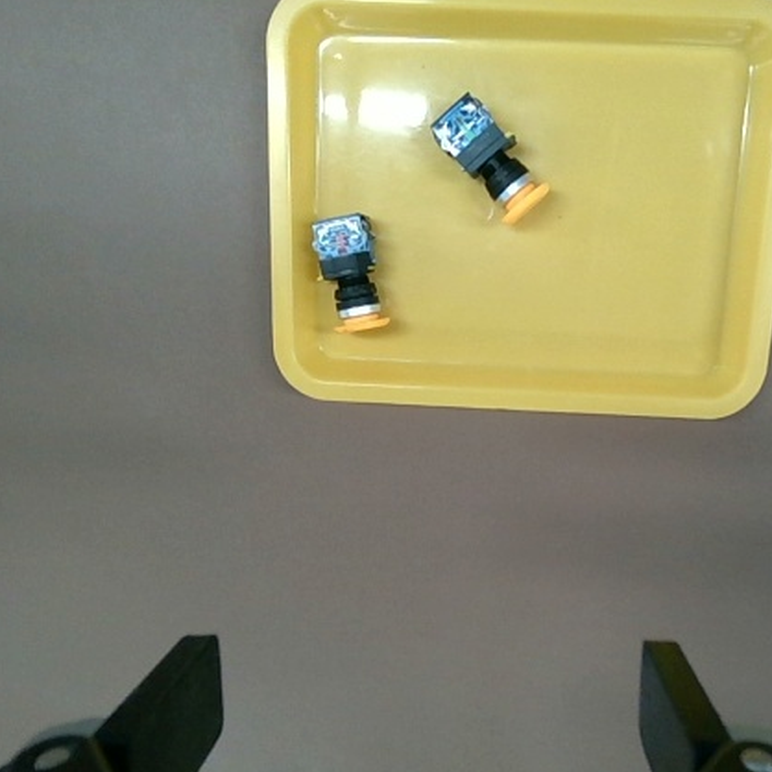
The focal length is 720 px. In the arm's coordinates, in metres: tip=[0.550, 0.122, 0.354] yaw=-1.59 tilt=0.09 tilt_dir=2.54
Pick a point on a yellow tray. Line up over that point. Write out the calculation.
Yellow tray: at (625, 301)
Where the gripper would land: (489, 389)
Offset right in the picture ≈ 0.095 m
Offset up in the picture ≈ 0.059 m
Picture right, in the arm's axes = (cos(yaw), sin(yaw)) = (cos(-1.59), sin(-1.59)) = (-0.019, -1.000)
Picture up, in the arm's axes = (-sin(yaw), cos(yaw)) = (1.000, -0.019)
Move = offset right * picture right + offset up * picture up = 0.095 * (-0.019, -1.000) + 0.059 * (1.000, -0.019) = (0.057, -0.096) m
New position = tip + move = (0.550, 0.122) + (0.057, -0.096) = (0.607, 0.026) m
Distance to move = sqrt(0.057^2 + (-0.096)^2) = 0.112 m
Lined up already (within 0.02 m)? 0.112 >= 0.02, so no
